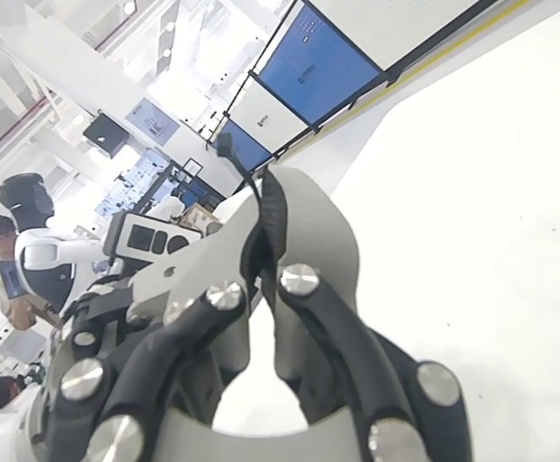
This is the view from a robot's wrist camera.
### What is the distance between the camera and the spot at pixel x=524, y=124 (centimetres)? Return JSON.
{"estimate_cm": 31.5}

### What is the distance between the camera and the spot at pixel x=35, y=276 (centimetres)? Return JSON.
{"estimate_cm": 122.6}

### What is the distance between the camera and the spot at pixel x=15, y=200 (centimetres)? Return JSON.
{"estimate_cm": 126.9}

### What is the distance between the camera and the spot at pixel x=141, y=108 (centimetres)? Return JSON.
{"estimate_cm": 378.4}

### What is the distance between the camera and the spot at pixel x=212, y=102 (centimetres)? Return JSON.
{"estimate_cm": 553.6}

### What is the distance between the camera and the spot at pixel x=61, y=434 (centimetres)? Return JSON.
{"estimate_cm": 7.0}

